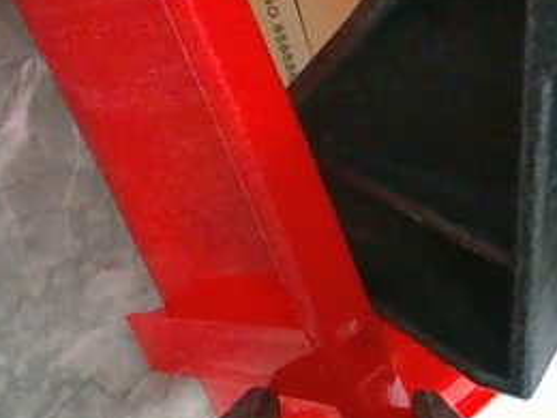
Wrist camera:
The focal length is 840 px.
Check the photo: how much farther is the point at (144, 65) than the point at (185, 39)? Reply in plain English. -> 3.1 cm.
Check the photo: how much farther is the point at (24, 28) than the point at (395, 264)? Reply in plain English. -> 3.9 cm.
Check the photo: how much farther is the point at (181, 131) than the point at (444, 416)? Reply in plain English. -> 2.5 cm.
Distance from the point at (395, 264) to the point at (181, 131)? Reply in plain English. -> approx 4.4 cm
